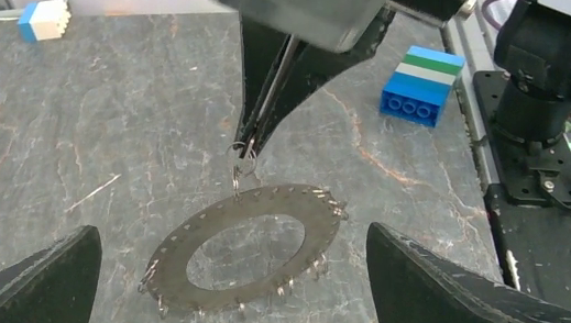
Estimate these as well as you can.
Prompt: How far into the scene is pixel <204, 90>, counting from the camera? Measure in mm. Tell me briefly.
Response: Pixel <204, 90> sits 601 millimetres from the camera.

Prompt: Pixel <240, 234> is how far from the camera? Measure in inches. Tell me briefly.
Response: Relative to the camera, pixel <240, 234> sits at a depth of 17.5 inches.

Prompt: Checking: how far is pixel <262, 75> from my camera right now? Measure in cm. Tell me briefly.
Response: The z-distance from the camera to pixel <262, 75> is 20.6 centimetres.

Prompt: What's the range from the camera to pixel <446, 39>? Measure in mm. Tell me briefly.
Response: From the lens, pixel <446, 39> is about 673 millimetres away.

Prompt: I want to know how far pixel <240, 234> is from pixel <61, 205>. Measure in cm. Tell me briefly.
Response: From pixel <240, 234> to pixel <61, 205> it is 19.4 centimetres.

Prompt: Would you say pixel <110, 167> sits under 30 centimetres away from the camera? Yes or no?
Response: No

